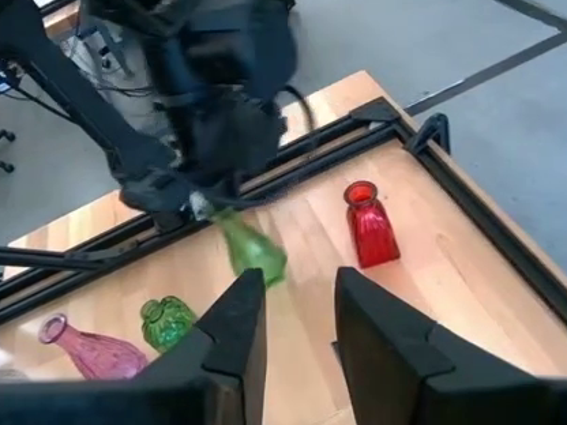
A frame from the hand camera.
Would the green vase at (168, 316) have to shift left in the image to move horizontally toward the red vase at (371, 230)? No
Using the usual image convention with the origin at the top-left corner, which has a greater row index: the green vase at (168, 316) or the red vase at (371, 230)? The green vase
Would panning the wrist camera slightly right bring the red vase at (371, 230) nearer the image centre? Yes
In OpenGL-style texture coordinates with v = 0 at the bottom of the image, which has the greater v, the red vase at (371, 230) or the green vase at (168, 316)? The red vase
